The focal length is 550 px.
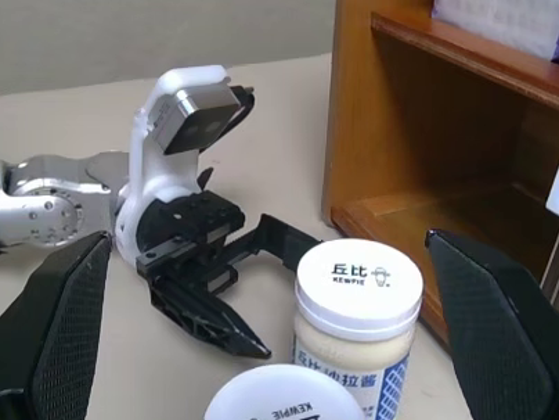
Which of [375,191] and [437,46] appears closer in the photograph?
[437,46]

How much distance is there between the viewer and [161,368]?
0.302 metres

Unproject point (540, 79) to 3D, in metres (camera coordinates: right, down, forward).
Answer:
(0.108, -0.054, 0.238)

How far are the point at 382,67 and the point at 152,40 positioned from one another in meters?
0.646

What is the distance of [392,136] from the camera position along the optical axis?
0.379 metres

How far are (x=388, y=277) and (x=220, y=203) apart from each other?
0.391ft

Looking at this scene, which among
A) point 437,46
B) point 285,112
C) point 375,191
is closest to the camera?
point 437,46

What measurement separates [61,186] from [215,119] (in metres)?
0.116

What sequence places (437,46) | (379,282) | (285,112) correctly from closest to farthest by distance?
(379,282) < (437,46) < (285,112)

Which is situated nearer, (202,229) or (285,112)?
(202,229)

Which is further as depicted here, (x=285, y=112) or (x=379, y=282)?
(x=285, y=112)

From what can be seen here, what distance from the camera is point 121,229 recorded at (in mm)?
324

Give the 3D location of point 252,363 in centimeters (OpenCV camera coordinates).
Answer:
(-1.5, 8.6, 30.5)

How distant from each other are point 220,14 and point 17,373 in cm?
91.9

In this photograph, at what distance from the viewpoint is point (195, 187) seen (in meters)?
0.330

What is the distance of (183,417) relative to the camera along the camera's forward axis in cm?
27.4

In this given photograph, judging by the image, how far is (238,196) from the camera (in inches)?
17.25

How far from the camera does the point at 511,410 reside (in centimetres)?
8.0

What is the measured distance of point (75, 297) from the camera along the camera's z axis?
0.085m

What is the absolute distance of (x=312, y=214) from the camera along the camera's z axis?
42.0 cm

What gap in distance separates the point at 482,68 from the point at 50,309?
24.3cm

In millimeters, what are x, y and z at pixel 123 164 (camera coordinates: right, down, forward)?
(-105, -31, 361)

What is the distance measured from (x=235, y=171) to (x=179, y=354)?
19.8cm
